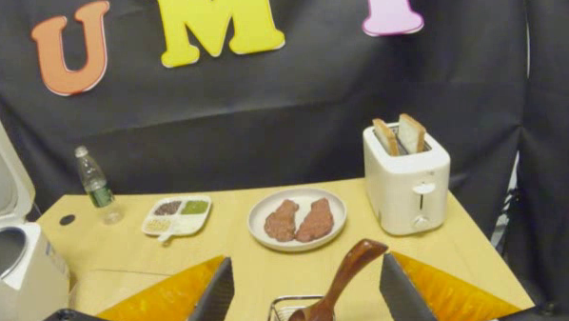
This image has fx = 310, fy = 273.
Where along the depth axis is point <200, 183>, counting from the camera? Use meters.
0.911 metres
Which is at a greater distance from the camera, point <514, 1> or point <515, 161>?
point <515, 161>
Distance, point <514, 1> to point <200, 183>? Use meters.
1.189 metres
Can you estimate how far point <515, 161> is from point <441, 142>? Use meters.
0.319 metres
I want to know how far point <439, 150> is from the camera. Use meters.
0.476 metres
Give me the depth of point <464, 81>. Use meters.
0.745 metres
I need to know: is point <441, 142> over 2 metres from the camera? (Y/N)
N
Estimate the camera's range to point <239, 205>. Use meters.
0.705 metres
